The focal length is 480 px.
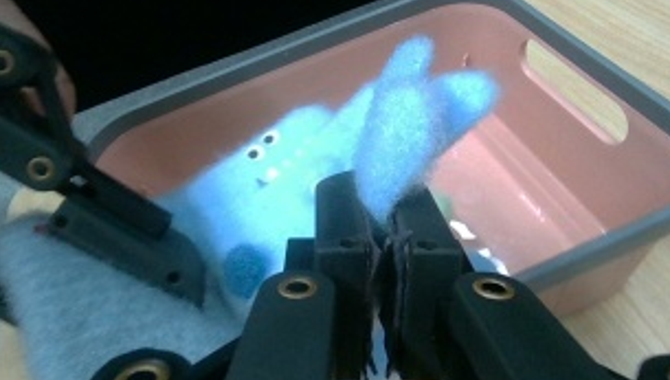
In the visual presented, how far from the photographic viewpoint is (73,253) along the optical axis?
0.356ft

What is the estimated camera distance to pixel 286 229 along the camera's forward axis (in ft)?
0.44

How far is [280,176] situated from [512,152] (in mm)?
208

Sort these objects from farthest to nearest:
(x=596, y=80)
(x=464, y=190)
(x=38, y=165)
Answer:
(x=464, y=190) → (x=596, y=80) → (x=38, y=165)

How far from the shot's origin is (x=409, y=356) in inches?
3.24

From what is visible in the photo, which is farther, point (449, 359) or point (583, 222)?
point (583, 222)

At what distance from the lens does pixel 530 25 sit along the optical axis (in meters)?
0.27

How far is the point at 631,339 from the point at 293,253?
21.9 cm

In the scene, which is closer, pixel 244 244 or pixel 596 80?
pixel 244 244

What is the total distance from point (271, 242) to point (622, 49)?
34.5cm

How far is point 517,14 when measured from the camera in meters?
0.28

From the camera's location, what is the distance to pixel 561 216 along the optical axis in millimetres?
278

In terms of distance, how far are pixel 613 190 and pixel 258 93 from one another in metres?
0.21

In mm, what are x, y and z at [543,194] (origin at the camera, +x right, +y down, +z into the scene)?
(125, 3, 289)

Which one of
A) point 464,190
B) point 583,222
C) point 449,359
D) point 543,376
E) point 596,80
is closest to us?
point 543,376

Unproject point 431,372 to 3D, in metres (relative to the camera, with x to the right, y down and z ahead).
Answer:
(0.017, 0.032, 0.083)

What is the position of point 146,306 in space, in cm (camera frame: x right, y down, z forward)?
(-4.4, 2.7, 11.0)

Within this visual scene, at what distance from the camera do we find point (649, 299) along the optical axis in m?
0.24

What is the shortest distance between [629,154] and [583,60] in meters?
0.05

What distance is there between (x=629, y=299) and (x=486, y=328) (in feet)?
0.74

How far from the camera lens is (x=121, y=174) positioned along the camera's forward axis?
287mm

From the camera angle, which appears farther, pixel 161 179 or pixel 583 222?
pixel 161 179

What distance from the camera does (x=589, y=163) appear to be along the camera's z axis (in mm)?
261
